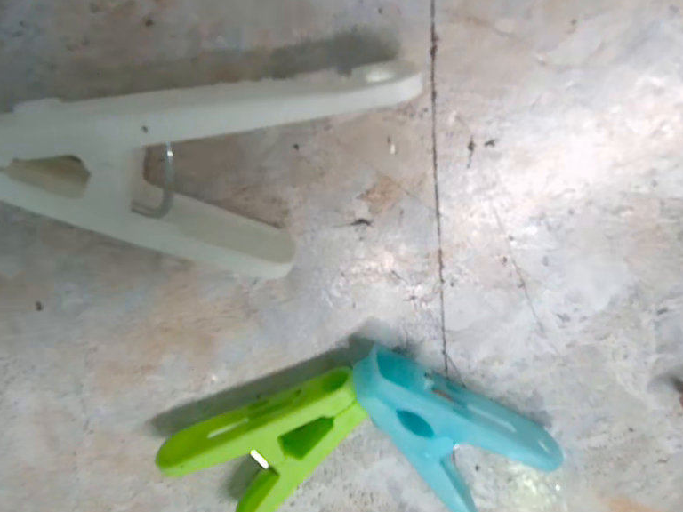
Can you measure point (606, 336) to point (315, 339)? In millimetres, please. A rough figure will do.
71
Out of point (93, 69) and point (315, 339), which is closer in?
point (93, 69)
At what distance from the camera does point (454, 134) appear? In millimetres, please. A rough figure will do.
118
